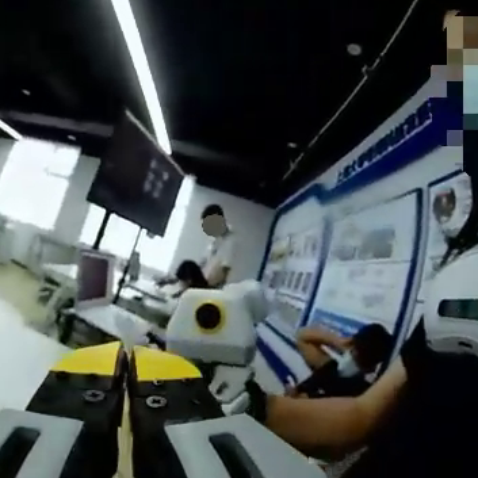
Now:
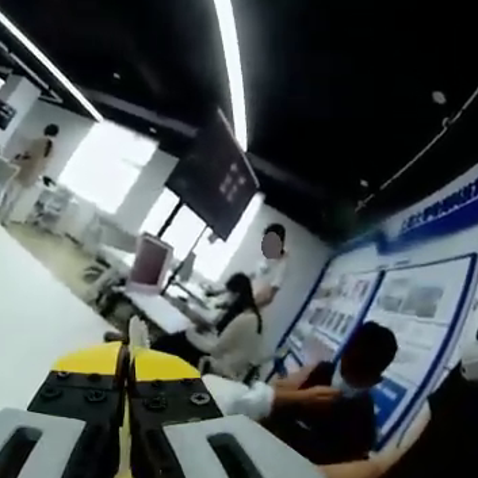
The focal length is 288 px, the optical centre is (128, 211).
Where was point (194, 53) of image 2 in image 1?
[99, 55]
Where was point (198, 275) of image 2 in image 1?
[148, 269]
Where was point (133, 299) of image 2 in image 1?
[86, 318]
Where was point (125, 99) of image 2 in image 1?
[38, 113]
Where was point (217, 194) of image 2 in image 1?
[143, 194]
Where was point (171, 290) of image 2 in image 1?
[124, 293]
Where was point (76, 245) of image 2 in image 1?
[23, 269]
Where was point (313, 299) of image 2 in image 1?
[268, 264]
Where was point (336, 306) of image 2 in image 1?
[292, 266]
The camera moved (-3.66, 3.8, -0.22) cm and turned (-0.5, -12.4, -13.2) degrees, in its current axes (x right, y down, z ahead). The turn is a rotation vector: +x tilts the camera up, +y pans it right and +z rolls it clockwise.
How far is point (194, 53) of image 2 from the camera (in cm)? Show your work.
Match in image 1: (99, 55)
Lens distortion: too large to triangulate
Depth ~ 247.6 cm
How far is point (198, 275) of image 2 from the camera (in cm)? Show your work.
Match in image 1: (148, 269)
Lens distortion: small
Corrected for the turn = (148, 269) rotated by (0.5, 12.4, 13.2) degrees = (198, 279)
Parallax in y = 279 - 275 = 4 px, too small to triangulate
Depth ~ 450.8 cm
